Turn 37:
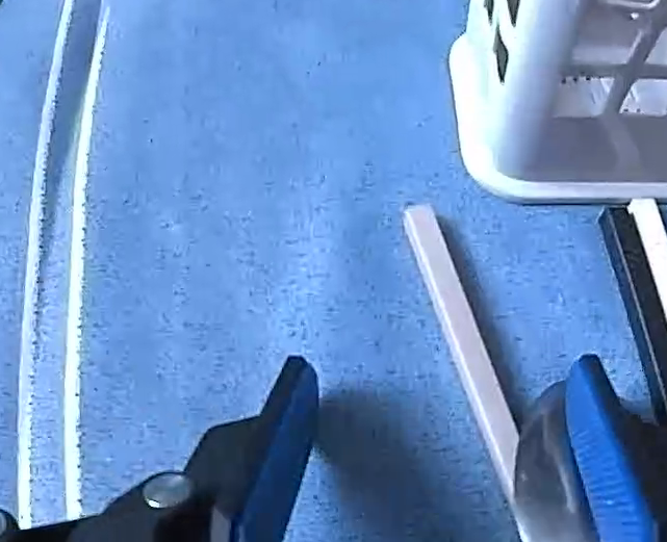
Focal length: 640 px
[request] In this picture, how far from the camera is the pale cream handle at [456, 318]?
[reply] 13.9 cm.
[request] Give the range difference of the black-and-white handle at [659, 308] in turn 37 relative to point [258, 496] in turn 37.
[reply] 5.3 cm.
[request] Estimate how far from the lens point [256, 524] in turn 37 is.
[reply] 8.4 cm.
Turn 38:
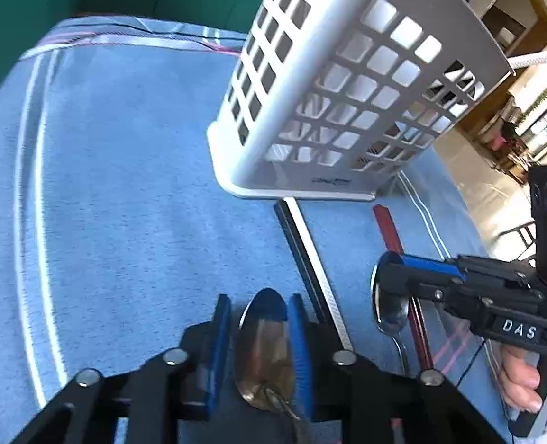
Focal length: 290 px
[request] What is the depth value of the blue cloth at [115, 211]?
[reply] 12.6 cm.
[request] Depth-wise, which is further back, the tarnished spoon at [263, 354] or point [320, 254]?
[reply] Point [320, 254].
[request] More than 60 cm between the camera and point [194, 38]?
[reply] No.
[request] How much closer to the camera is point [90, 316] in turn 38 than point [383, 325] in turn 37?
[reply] 4.5 cm.
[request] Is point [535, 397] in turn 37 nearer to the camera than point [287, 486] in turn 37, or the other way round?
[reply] Point [287, 486] in turn 37.
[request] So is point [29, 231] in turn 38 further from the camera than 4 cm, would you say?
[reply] Yes.
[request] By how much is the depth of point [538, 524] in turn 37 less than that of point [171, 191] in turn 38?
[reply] 3.5 cm.
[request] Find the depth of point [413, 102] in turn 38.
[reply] 13.3 cm.
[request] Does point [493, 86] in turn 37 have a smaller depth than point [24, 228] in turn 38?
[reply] No.
